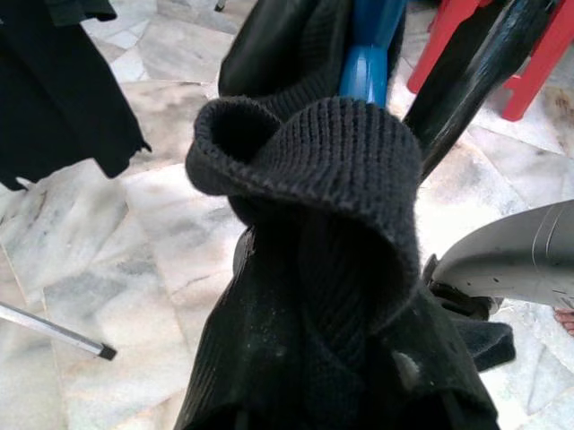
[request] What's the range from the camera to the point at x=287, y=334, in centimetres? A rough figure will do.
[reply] About 6 cm.
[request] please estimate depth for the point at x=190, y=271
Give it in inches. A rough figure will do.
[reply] About 35 in.
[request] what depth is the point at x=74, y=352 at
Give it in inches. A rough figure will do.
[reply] About 32 in.
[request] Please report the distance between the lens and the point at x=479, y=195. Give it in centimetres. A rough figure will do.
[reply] About 98 cm.
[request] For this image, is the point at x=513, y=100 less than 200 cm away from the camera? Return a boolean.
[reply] True
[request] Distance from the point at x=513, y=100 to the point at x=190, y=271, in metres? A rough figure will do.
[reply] About 1.03 m.
